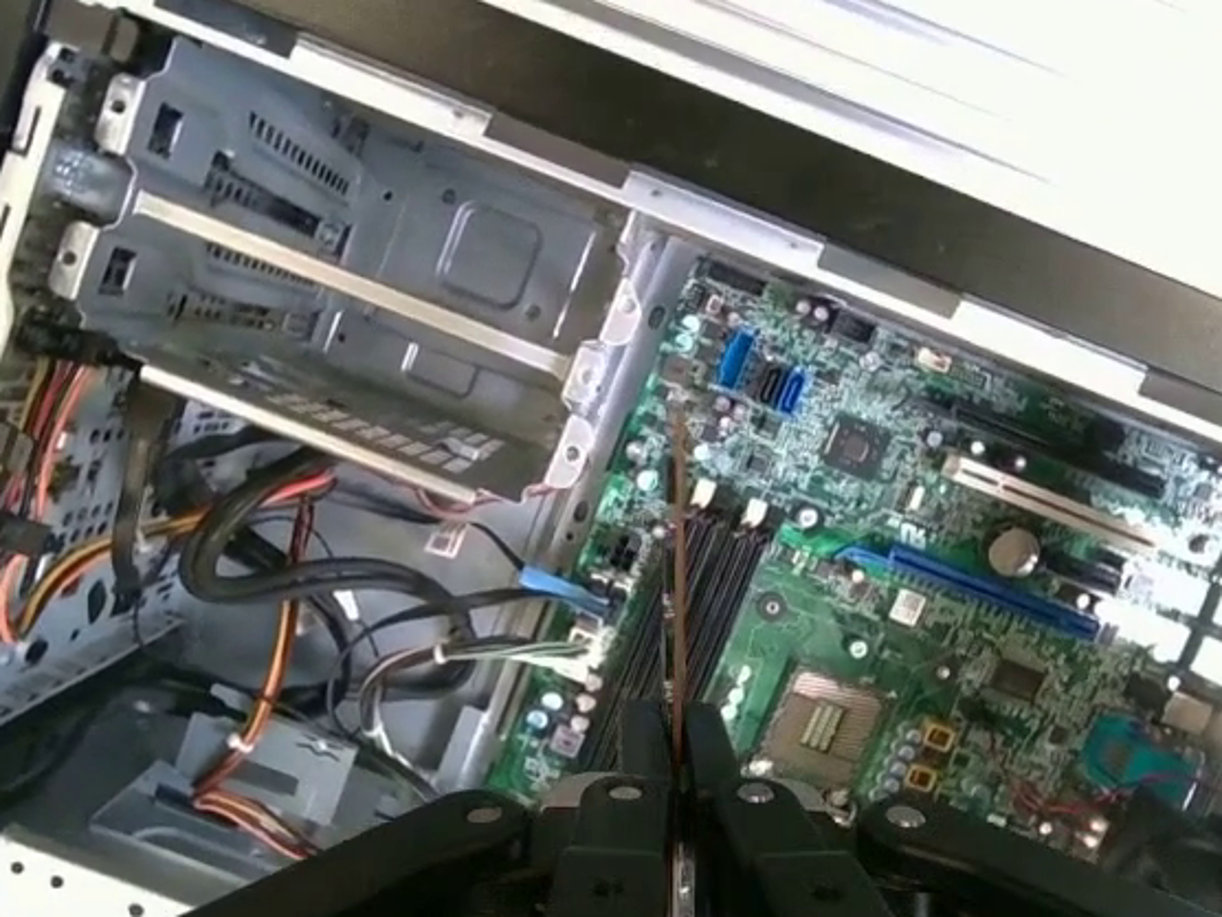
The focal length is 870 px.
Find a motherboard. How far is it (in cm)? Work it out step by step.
Pixel: (946, 561)
Opposite edges: (594, 516), (1199, 751)
Size in the image = sqrt((1199 - 594)**2 + (751 - 516)**2) = 649 px
True size ~ 24.6 cm
Depth = focal length * true size / size in the image = 870 * 24.6 / 649 = 33.0 cm
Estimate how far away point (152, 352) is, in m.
0.220
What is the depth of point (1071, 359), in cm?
18.8
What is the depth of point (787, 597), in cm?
34.8
